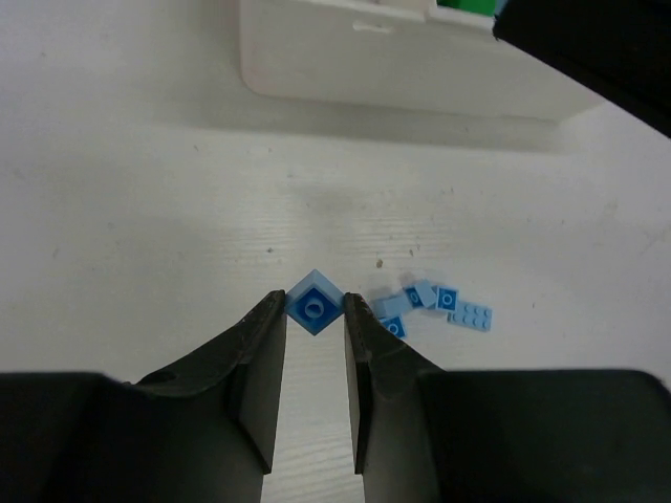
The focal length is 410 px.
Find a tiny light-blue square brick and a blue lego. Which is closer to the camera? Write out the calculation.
Tiny light-blue square brick: pixel (446, 303), depth ≈ 26.2 cm
Blue lego: pixel (312, 304), depth ≈ 15.1 cm
Compare the depths: 15.1 < 26.2
Answer: blue lego
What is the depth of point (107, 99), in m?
0.227
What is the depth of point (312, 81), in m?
0.239
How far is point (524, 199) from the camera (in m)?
0.310
